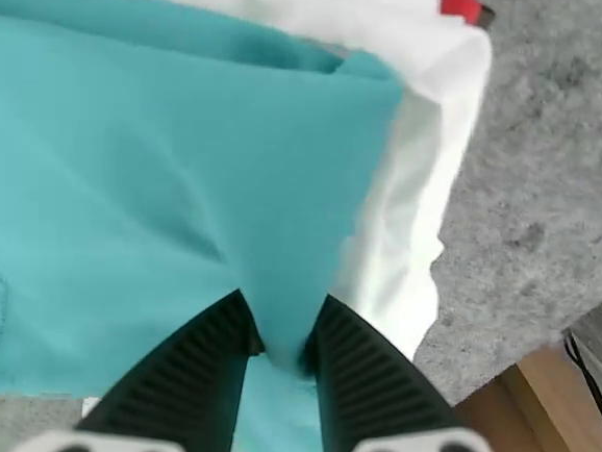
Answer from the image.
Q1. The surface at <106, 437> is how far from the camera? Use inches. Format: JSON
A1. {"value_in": 3.0}

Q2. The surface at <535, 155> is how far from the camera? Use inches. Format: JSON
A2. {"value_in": 7.9}

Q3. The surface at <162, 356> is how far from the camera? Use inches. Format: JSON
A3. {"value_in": 3.8}

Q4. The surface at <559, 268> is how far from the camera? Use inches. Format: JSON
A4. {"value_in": 8.5}

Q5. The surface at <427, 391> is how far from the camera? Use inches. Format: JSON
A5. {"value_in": 3.5}

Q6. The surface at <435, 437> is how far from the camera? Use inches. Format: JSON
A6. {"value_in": 3.0}

